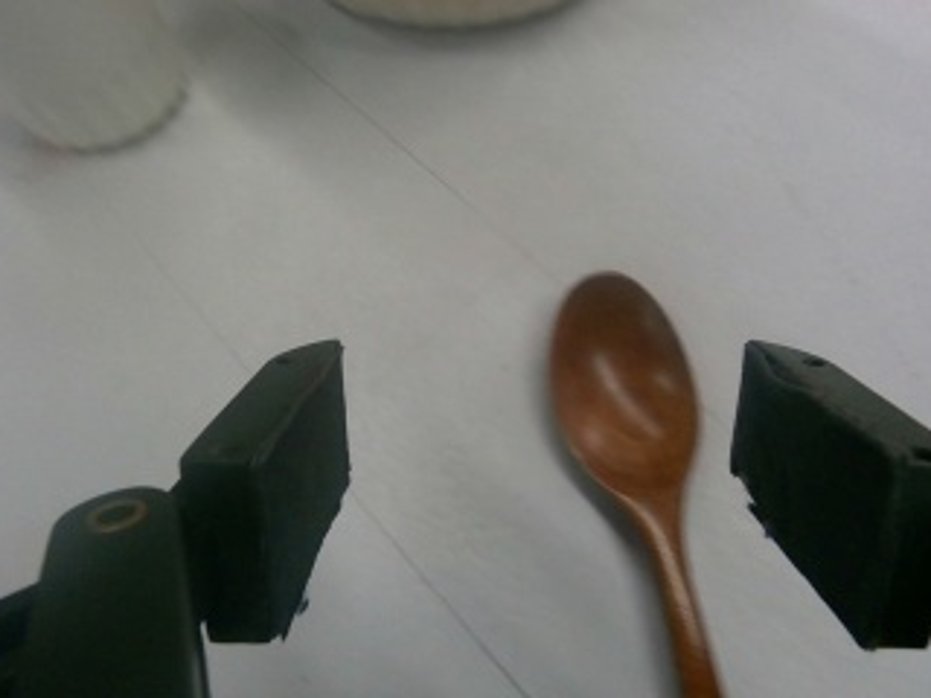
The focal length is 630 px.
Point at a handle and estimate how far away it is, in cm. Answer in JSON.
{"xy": [658, 516], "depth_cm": 16.6}
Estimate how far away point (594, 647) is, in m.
0.165
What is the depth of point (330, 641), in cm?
16.6
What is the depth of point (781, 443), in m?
0.087
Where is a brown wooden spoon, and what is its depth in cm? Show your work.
Location: (621, 373)
Edge pixels: (586, 281), (709, 651)
Span in pixels = sqrt((709 - 586)^2 + (651 - 281)^2) = 390 px
Actual span: about 10.4 cm
Depth = focal length * actual span / span in pixels = 630 * 10.4 / 390 = 16.8 cm
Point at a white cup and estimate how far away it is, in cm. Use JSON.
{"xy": [77, 59], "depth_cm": 19.8}
